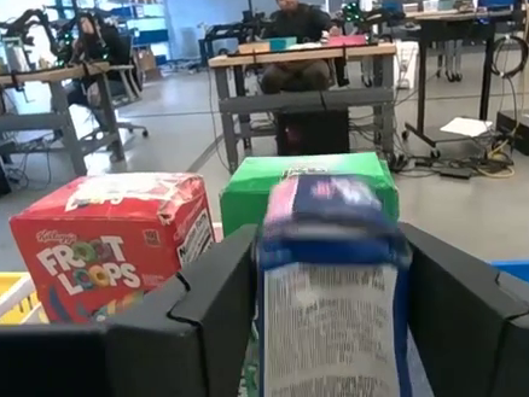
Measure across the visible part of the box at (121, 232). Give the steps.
True size ≈ 8.3 cm
Edges: (32, 277), (204, 191)
Size in pixels = √((204 - 32)² + (277 - 191)²) = 192 px
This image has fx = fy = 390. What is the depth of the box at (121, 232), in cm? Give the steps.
Depth = focal length · true size / size in pixels = 390 · 8.3 / 192 = 16.9 cm
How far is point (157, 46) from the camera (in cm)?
537.2
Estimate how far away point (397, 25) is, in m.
3.105
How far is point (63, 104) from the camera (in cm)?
287.2
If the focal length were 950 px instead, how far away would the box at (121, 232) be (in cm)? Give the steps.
Depth = focal length · true size / size in pixels = 950 · 8.3 / 192 = 41.1 cm
